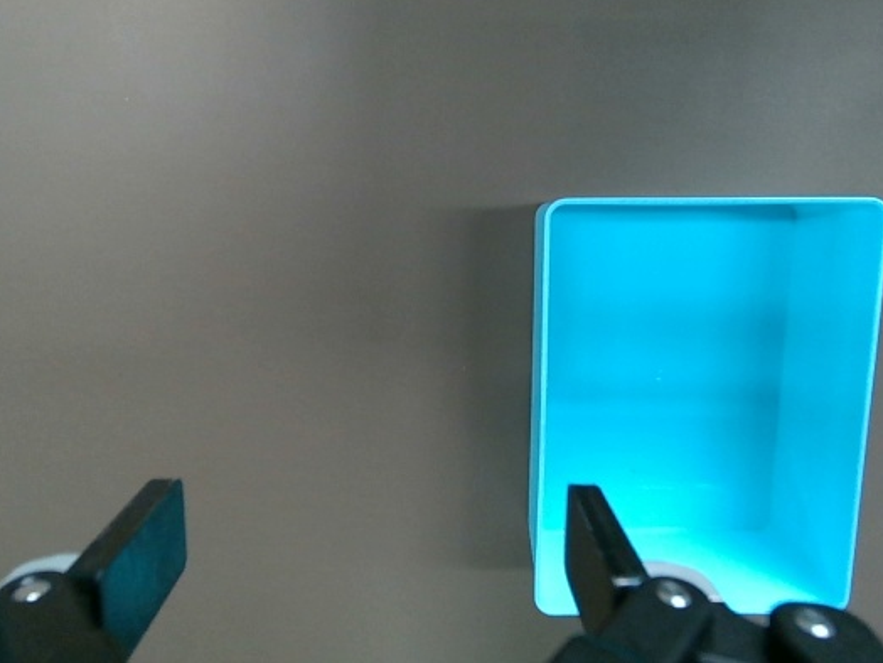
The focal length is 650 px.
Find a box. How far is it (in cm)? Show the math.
Position in the image: (541, 360)
Endpoints: (531, 407), (870, 407)
Size in pixels = 870 - 531 = 339 px
Real size ≈ 25.2 cm
Distance = focal length * real size / size in pixels = 650 * 25.2 / 339 = 48.3 cm
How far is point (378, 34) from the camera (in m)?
0.534
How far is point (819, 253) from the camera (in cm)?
53.3
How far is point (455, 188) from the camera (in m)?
0.550
